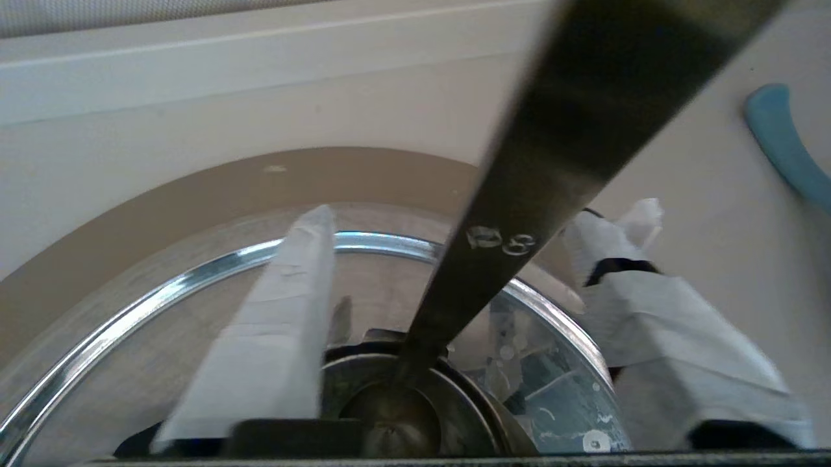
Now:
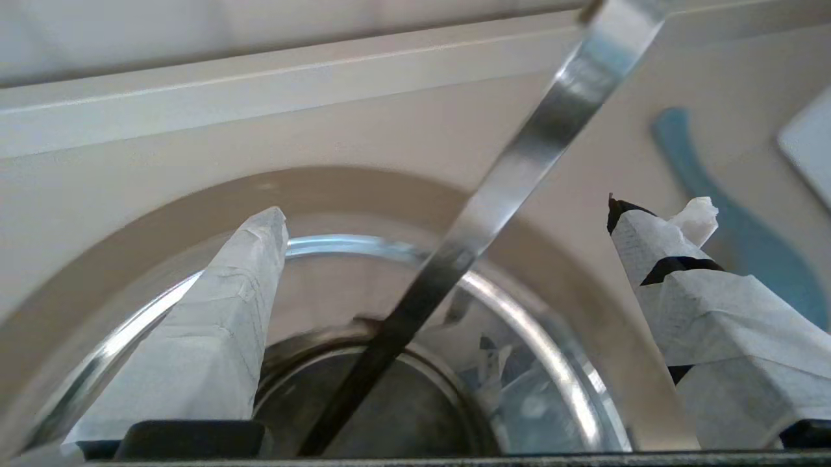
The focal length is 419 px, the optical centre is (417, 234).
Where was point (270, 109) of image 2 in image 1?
[285, 77]
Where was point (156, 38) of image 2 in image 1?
out of view
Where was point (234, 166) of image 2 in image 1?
[240, 143]
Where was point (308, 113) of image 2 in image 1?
[329, 84]
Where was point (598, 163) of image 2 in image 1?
[676, 150]
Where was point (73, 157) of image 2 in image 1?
[56, 129]
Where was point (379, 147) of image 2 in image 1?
[412, 125]
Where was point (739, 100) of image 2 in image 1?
out of view
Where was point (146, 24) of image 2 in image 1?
out of view
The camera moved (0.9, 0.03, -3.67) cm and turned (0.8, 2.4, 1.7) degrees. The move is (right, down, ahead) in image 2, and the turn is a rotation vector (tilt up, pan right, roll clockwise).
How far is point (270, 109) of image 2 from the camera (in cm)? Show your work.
Same point in image 1: (285, 77)
Lens distortion: small
Without the rotation = (285, 77) rotated by (-0.8, -2.4, -1.7) degrees = (262, 86)
Shift in y = 86 - 109 = -23 px
Pixels from centre = 86 - 234 = -148 px
Depth = (focal length * move down - pixels from centre * move ahead) / shift = (419 * 0.03 - (-148) * (-3.67)) / (-23) = (12.57 - 543.16) / (-23) = -530.59 / (-23) = 23.1 cm
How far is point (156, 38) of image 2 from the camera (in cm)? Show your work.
Same point in image 1: out of view, so can't triangulate
Depth by eye ≈ 20.3 cm
